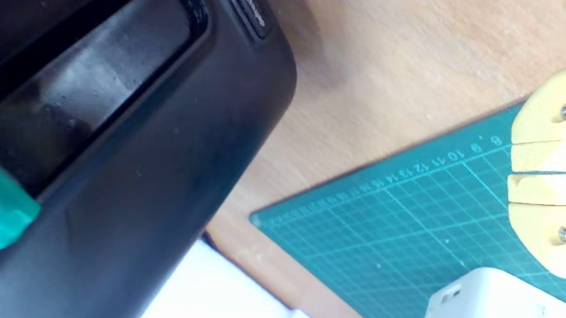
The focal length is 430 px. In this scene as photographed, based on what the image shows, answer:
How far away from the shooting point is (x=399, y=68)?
28.5 centimetres

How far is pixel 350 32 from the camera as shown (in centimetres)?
28.3

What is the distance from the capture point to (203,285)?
0.59 meters

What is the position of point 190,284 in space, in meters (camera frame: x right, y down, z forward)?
(-0.125, 0.170, 0.581)

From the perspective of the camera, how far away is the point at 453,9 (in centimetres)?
24.6

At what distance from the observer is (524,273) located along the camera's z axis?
14.44 inches

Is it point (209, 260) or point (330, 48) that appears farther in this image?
point (209, 260)

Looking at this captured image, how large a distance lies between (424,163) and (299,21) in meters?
0.14

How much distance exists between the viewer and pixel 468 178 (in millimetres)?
321

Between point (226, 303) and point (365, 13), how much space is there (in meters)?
0.46

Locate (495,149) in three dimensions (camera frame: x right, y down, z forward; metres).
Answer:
(0.139, -0.006, 0.294)

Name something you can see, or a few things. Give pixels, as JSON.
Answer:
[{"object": "toaster", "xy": [99, 154]}]

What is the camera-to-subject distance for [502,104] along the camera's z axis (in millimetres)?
272

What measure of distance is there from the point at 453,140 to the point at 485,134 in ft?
0.07

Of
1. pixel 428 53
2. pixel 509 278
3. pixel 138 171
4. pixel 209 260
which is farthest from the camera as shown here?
pixel 209 260

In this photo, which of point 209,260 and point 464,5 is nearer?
point 464,5

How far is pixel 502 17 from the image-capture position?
23.7 cm

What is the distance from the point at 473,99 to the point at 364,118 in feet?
0.25
